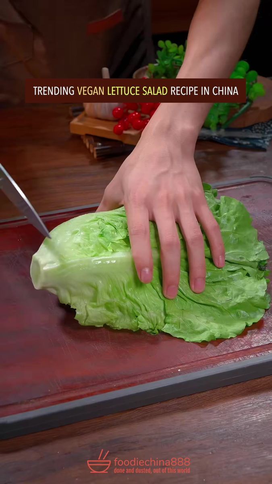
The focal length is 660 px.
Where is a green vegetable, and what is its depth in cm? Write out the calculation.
Location: (142, 306)
Opposite edges: (30, 268), (264, 285)
Size in pixels = sqrt((264 - 30)^2 + (285 - 268)^2) = 235 px
Actual size: about 23.6 cm
Depth = focal length * actual size / size in pixels = 660 * 23.6 / 235 = 66.3 cm
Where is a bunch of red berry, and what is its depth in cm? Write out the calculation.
Location: (133, 116)
Opposite edges: (113, 126), (159, 104)
Size in pixels = sqrt((159 - 113)^2 + (126 - 104)^2) = 51 px
Actual size: about 7.3 cm
Depth = focal length * actual size / size in pixels = 660 * 7.3 / 51 = 94.5 cm
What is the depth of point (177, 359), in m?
0.636
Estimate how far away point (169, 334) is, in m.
0.662
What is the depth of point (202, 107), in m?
0.755
